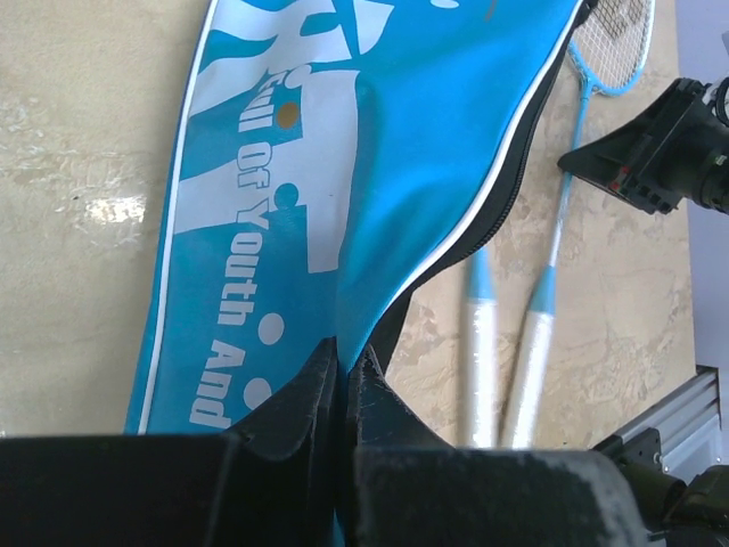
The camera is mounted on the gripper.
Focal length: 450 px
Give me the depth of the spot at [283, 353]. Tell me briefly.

Depth: 160mm.

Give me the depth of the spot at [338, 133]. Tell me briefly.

Depth: 180mm.

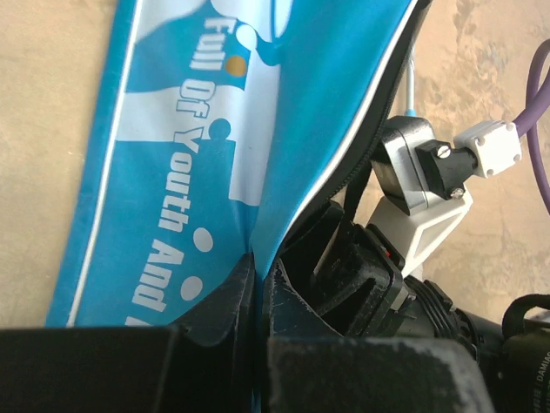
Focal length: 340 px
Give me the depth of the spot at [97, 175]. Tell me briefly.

Depth: 188mm.

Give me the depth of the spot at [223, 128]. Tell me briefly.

Depth: 169mm.

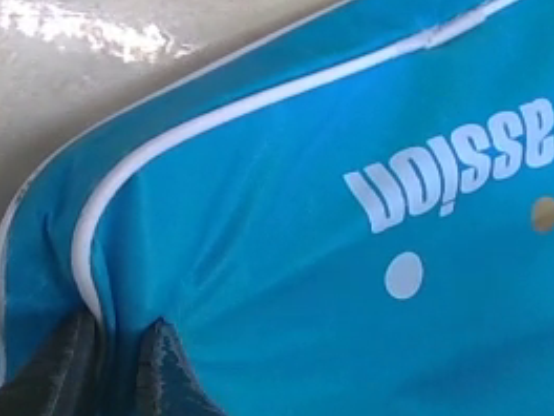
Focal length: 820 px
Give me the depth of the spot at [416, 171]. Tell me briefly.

Depth: 195mm.

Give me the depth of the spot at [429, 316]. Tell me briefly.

Depth: 201mm.

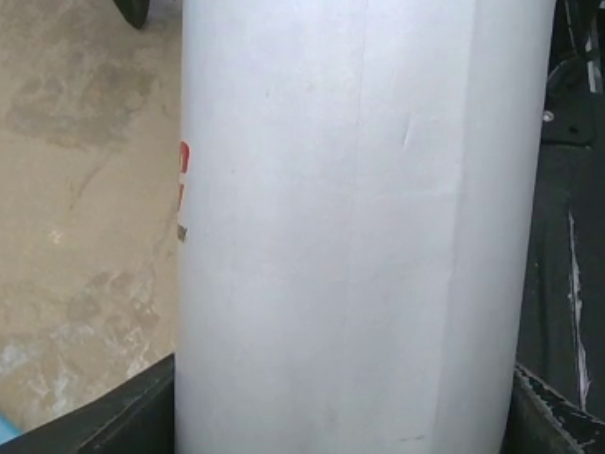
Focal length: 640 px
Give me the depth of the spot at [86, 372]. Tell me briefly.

Depth: 346mm.

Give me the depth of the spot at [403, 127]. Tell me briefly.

Depth: 85mm.

